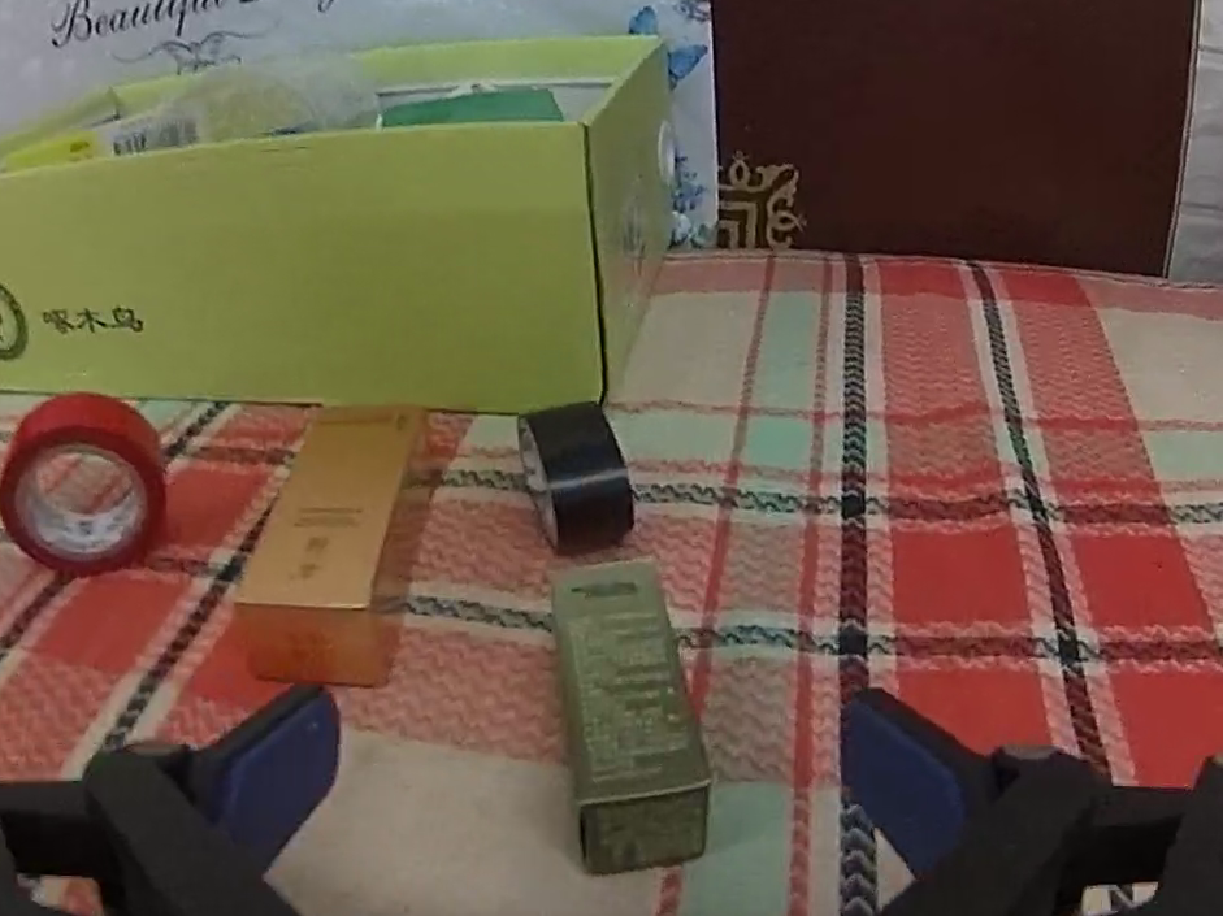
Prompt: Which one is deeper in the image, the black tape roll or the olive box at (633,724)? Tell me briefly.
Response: the black tape roll

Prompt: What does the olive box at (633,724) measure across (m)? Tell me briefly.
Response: About 0.023 m.

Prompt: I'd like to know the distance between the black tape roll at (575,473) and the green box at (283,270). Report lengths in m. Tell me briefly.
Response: Just about 0.118 m.

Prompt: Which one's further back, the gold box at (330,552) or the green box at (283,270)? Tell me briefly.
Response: The green box lies farther out.

